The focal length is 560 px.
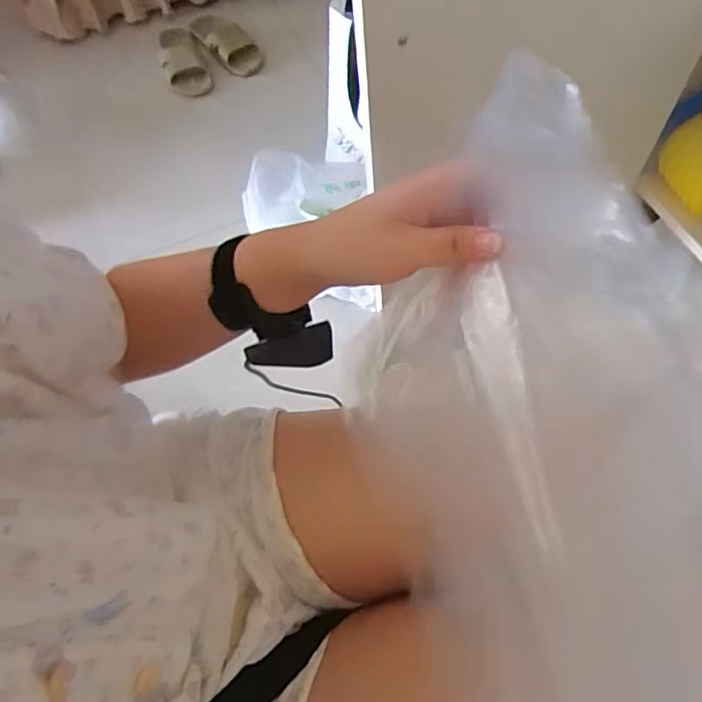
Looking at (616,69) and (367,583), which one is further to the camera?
(616,69)

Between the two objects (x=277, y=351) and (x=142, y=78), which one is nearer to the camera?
(x=277, y=351)

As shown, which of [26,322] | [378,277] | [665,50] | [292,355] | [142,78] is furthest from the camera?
[142,78]

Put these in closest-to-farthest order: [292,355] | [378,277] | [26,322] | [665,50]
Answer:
[26,322] → [378,277] → [292,355] → [665,50]

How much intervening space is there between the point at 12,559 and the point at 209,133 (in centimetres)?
144.8

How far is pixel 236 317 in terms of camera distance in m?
0.411

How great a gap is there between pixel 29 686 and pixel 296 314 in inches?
9.70

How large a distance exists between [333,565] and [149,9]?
173.1 cm

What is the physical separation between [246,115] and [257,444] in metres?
1.227

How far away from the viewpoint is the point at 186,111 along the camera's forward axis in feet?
4.930

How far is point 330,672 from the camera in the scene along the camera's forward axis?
42.1 cm

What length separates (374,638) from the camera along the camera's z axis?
1.395 feet

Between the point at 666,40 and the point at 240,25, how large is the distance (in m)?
1.321

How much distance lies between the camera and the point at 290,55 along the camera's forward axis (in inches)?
58.06

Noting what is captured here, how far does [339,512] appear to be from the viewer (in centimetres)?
46.4

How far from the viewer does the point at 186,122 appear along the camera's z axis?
1.517 meters

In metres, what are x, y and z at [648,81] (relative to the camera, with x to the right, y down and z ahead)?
(0.323, -0.293, 0.557)

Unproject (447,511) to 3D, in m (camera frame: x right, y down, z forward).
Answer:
(0.078, 0.126, 0.442)

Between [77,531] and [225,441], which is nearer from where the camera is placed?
[77,531]

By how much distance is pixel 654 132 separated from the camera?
0.596 m

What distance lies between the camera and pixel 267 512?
1.437 feet

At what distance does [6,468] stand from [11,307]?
75 millimetres

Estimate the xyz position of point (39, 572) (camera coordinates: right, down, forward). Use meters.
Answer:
(-0.137, 0.098, 0.272)
